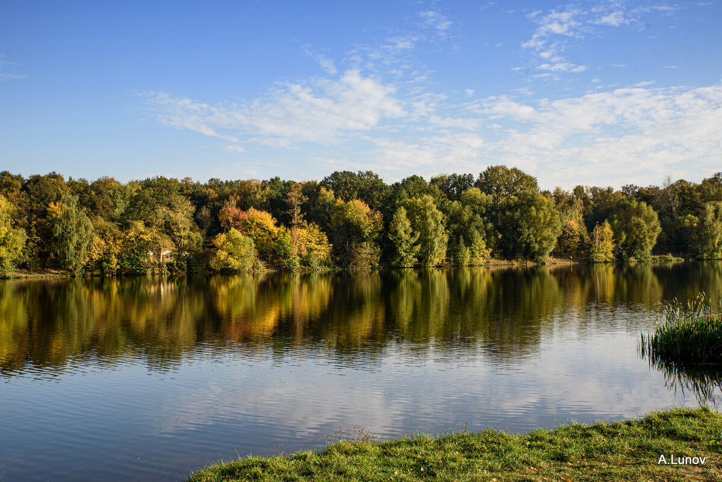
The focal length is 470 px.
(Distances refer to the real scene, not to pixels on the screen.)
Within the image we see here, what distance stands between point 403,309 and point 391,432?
18.3m

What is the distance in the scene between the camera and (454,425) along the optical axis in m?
9.66

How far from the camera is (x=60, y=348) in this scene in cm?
1780

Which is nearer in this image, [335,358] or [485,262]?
[335,358]

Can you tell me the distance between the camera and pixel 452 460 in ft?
23.9

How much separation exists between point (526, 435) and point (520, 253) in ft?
241

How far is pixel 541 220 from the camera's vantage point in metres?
73.7

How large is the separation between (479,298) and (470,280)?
52.5ft

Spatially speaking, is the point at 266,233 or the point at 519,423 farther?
the point at 266,233

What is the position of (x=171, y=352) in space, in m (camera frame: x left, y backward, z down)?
(7.04, -17.38, 4.14)

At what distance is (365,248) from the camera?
68.4 meters

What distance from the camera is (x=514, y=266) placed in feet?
247

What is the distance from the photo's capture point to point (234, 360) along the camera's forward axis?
1603 cm

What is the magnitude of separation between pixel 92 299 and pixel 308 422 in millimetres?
28743

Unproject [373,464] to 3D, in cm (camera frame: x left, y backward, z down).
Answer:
(-20, -725, 346)

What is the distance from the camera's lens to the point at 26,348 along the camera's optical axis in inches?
701

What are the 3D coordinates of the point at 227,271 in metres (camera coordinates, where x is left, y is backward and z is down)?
(18.10, -63.44, 4.17)

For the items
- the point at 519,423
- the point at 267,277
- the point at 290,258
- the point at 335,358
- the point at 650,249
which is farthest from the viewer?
the point at 650,249

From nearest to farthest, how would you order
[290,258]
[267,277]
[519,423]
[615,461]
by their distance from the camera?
[615,461] → [519,423] → [267,277] → [290,258]

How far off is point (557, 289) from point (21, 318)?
36.2m

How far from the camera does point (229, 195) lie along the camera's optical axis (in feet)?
259

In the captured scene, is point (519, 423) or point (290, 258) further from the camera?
point (290, 258)

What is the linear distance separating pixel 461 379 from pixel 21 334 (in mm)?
18902
